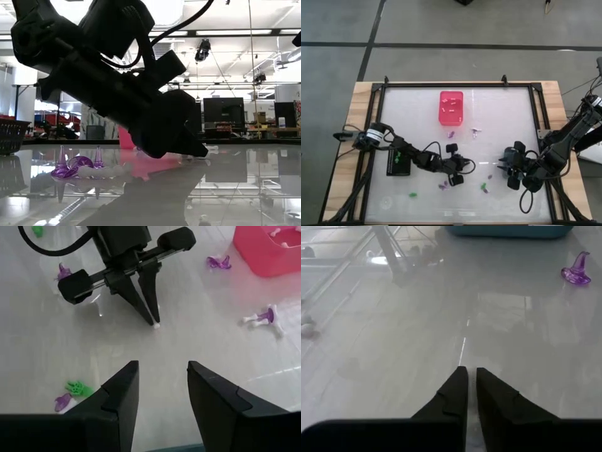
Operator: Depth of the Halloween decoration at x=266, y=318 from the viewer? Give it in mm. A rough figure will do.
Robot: roughly 303mm
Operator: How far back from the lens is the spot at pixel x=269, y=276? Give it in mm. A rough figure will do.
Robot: roughly 341mm
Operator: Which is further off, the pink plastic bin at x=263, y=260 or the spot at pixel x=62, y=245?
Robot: the spot at pixel x=62, y=245
